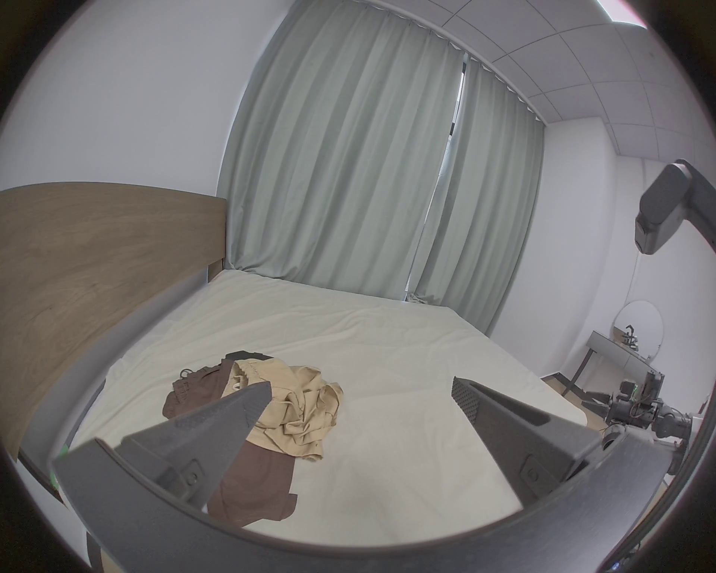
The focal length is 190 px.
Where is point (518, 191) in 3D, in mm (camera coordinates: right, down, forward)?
(1625, -960, 1481)

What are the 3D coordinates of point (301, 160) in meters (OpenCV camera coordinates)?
(-0.367, -0.818, 1.091)

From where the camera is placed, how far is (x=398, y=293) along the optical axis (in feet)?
5.308

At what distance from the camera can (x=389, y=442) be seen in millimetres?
419

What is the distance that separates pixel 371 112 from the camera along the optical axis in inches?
41.32

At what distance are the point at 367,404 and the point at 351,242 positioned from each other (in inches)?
42.84

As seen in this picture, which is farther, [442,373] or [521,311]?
[521,311]

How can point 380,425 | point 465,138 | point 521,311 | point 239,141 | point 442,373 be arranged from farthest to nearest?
point 521,311 → point 465,138 → point 239,141 → point 442,373 → point 380,425

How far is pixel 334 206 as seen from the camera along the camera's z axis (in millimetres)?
1276

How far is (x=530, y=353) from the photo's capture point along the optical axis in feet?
5.210

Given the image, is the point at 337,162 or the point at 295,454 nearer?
the point at 295,454

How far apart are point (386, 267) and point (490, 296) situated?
1.286m

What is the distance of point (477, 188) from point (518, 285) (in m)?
1.200

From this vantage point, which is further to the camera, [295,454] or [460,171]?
[460,171]

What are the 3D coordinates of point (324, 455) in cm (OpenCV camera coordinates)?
(-7.5, 38.5, 35.0)

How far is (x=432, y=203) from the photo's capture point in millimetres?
1412

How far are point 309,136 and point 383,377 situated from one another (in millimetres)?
1424

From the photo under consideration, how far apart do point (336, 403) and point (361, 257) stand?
111.9 centimetres

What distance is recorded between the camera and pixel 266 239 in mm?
1224

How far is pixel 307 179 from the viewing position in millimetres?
1160

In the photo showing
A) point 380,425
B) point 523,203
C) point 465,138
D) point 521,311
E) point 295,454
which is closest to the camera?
point 295,454

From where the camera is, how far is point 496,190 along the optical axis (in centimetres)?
146.3

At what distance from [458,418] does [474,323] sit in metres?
1.663
